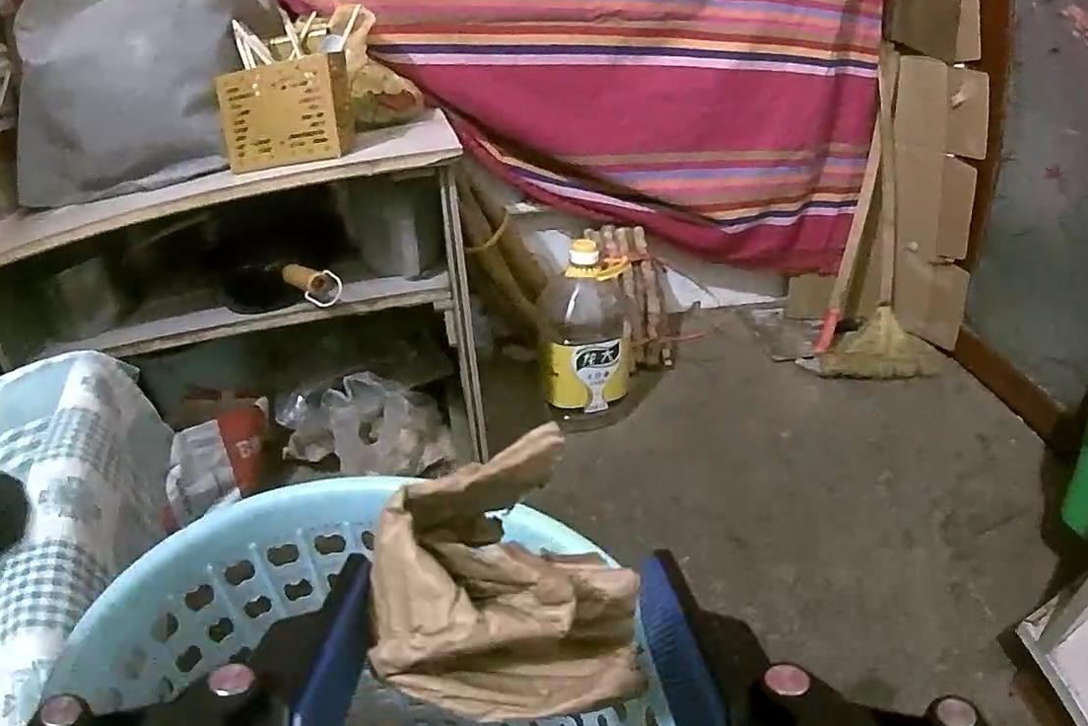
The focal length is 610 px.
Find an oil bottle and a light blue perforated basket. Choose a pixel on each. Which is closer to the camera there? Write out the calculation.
Oil bottle: at (582, 306), depth: about 101.3 cm
Light blue perforated basket: at (199, 600), depth: about 24.7 cm
Compare the depths: 24.7 < 101.3
Closer: light blue perforated basket
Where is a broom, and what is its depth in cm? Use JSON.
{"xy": [878, 350], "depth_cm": 118.4}
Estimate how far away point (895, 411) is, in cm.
108.8
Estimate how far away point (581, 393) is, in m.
1.060
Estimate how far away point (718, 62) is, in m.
0.977
